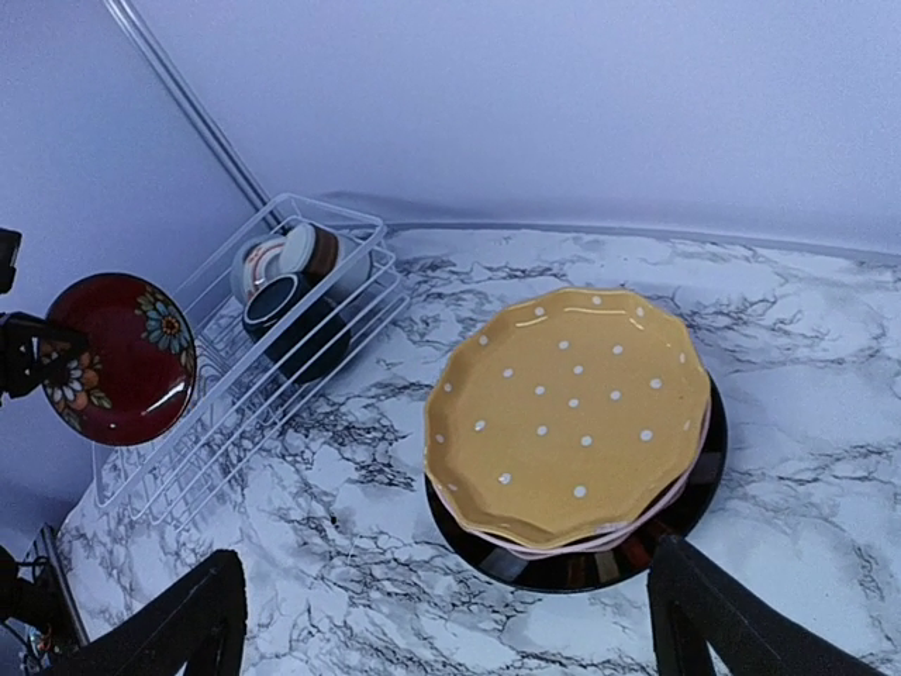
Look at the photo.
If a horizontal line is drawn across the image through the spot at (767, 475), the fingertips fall below it.
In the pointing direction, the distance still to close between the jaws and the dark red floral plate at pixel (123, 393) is 10.0 inches.
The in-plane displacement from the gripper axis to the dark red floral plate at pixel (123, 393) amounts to 11.5 inches to the left and 5.1 inches down.
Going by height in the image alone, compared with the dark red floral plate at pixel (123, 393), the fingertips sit lower.
